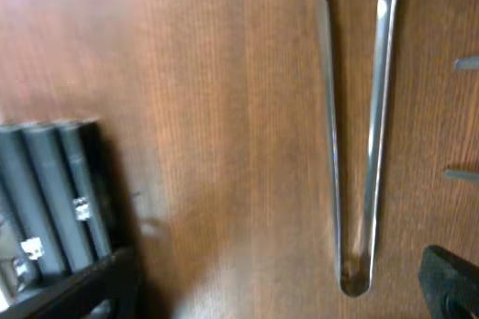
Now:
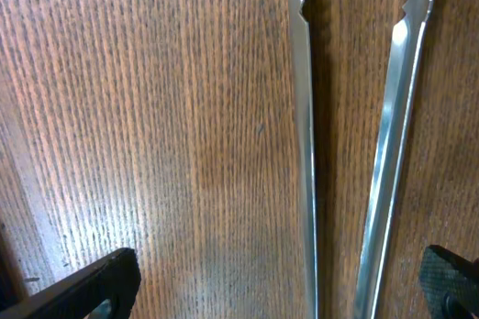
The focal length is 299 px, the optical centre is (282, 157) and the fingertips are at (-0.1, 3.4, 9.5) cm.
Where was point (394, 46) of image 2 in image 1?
[377, 18]
